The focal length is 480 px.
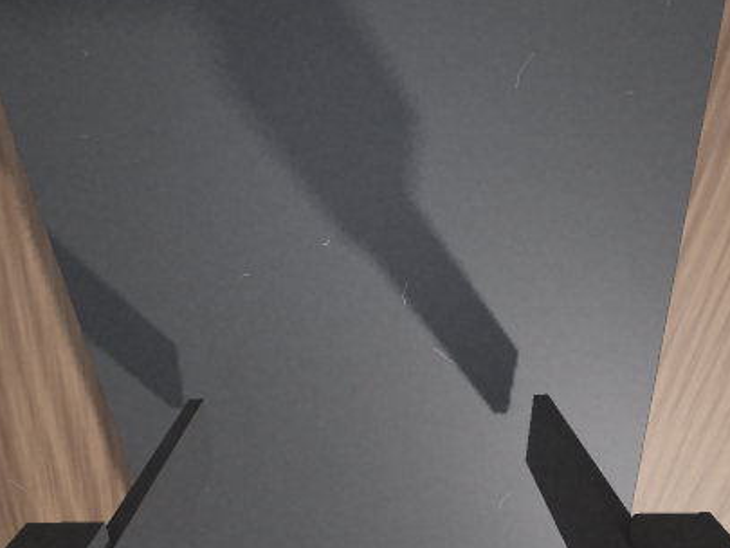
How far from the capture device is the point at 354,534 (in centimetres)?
16.6

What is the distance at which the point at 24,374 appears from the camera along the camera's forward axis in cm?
19.1

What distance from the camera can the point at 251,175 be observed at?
12.5 centimetres

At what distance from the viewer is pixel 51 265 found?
0.577 feet

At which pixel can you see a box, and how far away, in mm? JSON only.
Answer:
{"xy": [372, 240], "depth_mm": 130}

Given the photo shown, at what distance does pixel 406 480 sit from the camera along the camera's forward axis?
0.515ft

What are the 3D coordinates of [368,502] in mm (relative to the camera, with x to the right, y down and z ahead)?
(2, 80, 161)

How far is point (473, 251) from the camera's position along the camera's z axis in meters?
0.130

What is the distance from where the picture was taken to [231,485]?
160 mm

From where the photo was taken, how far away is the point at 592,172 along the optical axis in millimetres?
123

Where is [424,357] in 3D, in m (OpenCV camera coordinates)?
(0.018, 0.026, 0.141)
